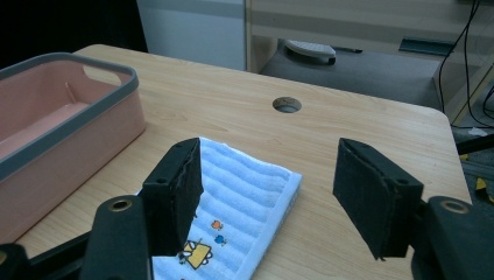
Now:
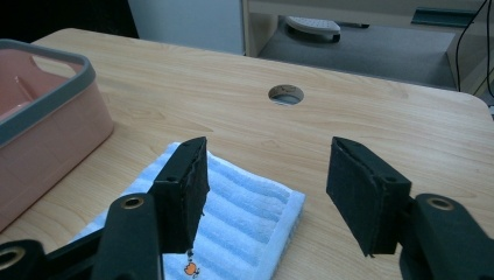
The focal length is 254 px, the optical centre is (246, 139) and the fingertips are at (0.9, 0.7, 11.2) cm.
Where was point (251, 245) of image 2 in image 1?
[261, 209]
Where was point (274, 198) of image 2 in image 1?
[278, 177]
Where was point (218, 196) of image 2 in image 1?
[235, 176]
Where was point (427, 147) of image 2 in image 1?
[398, 147]
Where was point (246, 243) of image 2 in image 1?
[257, 208]
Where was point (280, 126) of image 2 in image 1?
[282, 129]
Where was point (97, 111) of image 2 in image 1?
[136, 112]
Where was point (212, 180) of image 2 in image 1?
[230, 164]
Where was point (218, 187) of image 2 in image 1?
[234, 169]
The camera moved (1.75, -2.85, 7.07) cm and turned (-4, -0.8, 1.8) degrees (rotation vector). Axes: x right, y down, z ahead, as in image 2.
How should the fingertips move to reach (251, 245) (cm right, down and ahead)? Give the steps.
Same point in image 1: (261, 209)
Lens distortion: small
With the camera's turn undone = (261, 209) rotated by (4, 0.8, -1.8) degrees = (266, 190)
Disparity in y = 190 - 245 = -55 px
Pixels from centre = 190 - 139 = 51 px
Depth = (focal length × move down - pixels from centre × move ahead) / disparity = (254 × (-2.85) - 51 × 7.07) / (-55) = (-723.9 - 360.57) / (-55) = -1084.47 / (-55) = 19.7 cm
Right of the camera = (x - centre x) × depth / focal length = (251 - 246) × 19.7 / 254 = 0.4 cm
Down from the camera = (y - centre y) × depth / focal length = (245 - 139) × 19.7 / 254 = 8.2 cm
Offset = (right, down, depth) - fingertips = (0.4, 8.2, 19.7) - (0.9, 0.7, 11.2) = (-0.5, 7.5, 8.5) cm
Would the fingertips close on that exact spot? no
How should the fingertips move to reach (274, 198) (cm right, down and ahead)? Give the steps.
Same point in image 1: (278, 177)
Lens distortion: small
With the camera's turn undone = (278, 177) rotated by (4, 0.8, -1.8) degrees = (282, 158)
Disparity in y = 158 - 198 = -40 px
Pixels from centre = 158 - 139 = 19 px
Depth = (focal length × move down - pixels from centre × move ahead) / disparity = (254 × (-2.85) - 19 × 7.07) / (-40) = (-723.9 - 134.33) / (-40) = -858.23 / (-40) = 21.5 cm
Right of the camera = (x - centre x) × depth / focal length = (274 - 246) × 21.5 / 254 = 2.4 cm
Down from the camera = (y - centre y) × depth / focal length = (198 - 139) × 21.5 / 254 = 5.0 cm
Offset = (right, down, depth) - fingertips = (2.4, 5.0, 21.5) - (0.9, 0.7, 11.2) = (1.5, 4.3, 10.3) cm
Would the fingertips close on that exact spot? no
